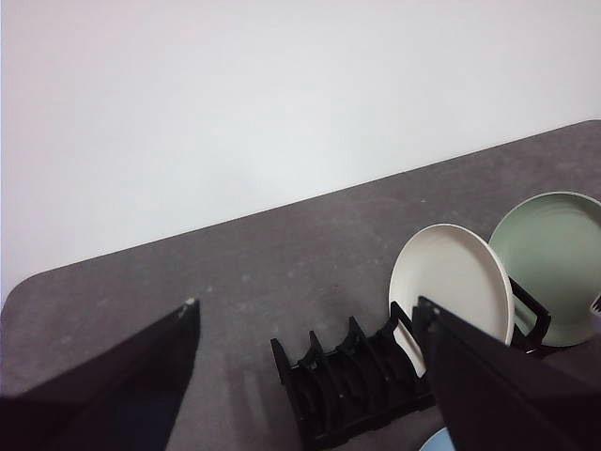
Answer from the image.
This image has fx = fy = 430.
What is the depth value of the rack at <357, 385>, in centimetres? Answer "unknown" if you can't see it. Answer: In camera coordinates, the rack at <357, 385> has a depth of 54.1 cm.
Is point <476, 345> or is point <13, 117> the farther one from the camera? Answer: Between point <476, 345> and point <13, 117>, the more distant from the lens is point <13, 117>.
